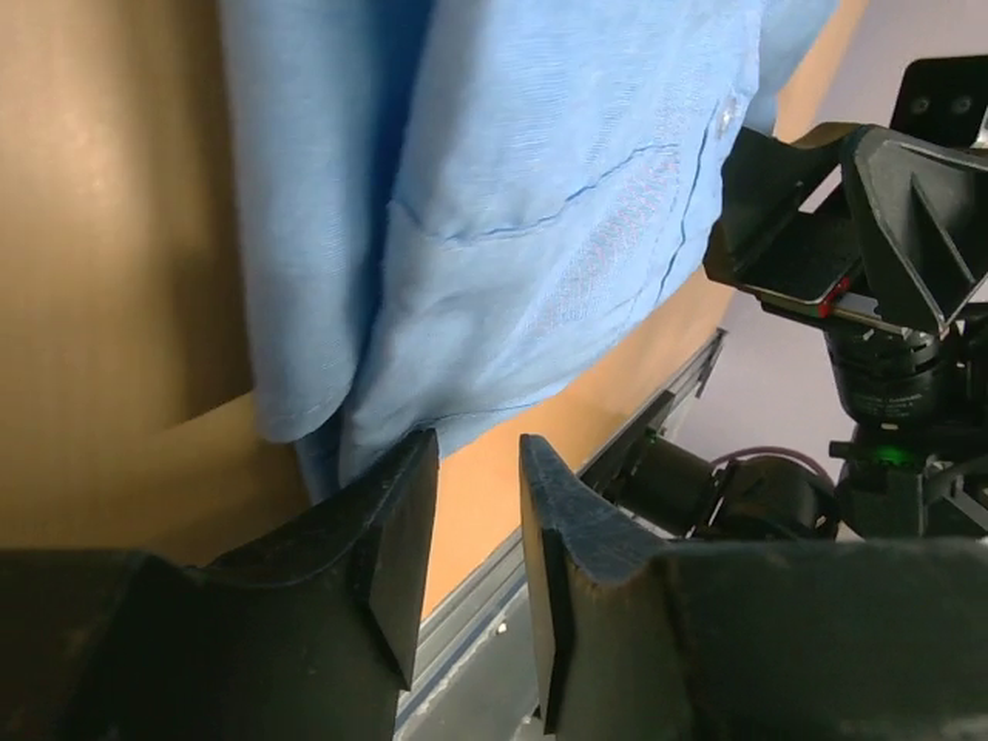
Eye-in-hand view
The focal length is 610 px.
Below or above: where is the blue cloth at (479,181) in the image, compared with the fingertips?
above
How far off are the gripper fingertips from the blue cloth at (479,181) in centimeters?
7.8 cm
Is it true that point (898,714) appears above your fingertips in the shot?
no
